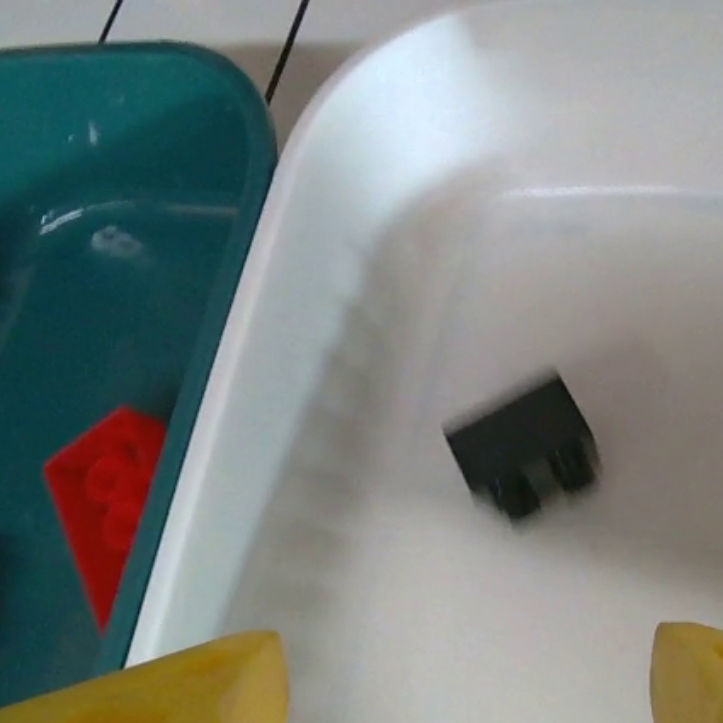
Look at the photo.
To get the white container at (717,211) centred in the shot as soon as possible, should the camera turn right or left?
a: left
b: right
b

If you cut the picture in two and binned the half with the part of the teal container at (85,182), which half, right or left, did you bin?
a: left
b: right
a

